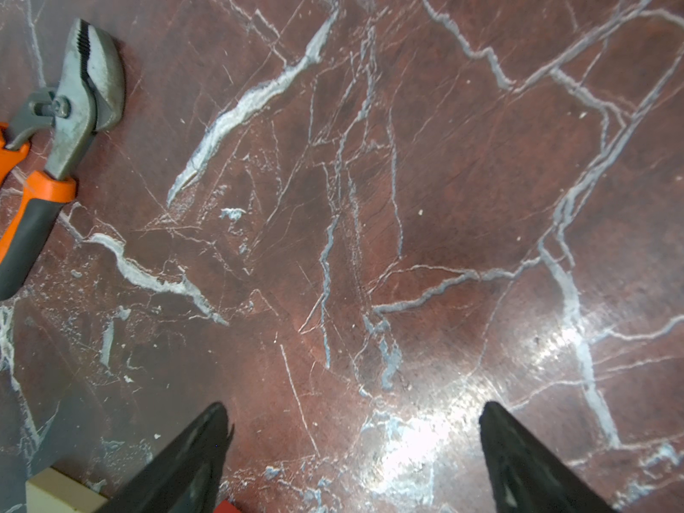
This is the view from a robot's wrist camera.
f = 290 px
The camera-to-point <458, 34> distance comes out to 114 millimetres.
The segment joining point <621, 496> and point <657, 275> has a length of 87 millimetres.
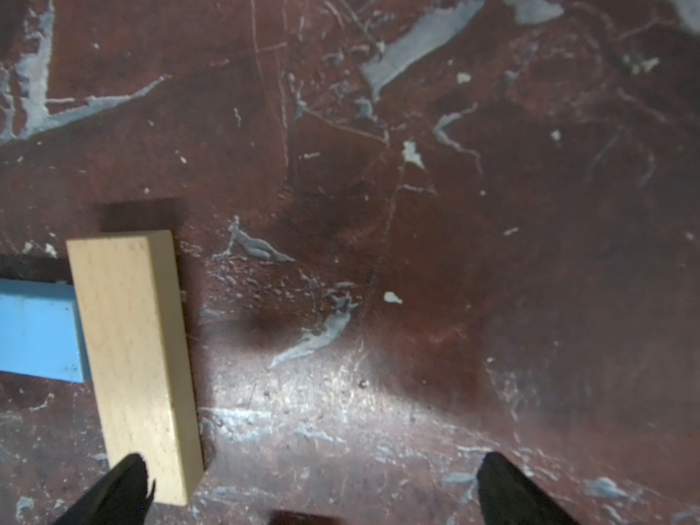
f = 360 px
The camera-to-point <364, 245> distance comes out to 112 millimetres.
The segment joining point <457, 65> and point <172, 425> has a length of 134 millimetres.
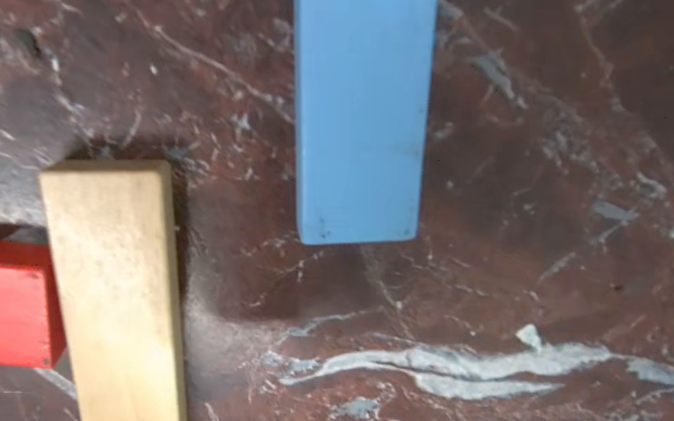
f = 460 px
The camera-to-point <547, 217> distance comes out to 142 millimetres.
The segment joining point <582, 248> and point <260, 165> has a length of 95 millimetres.
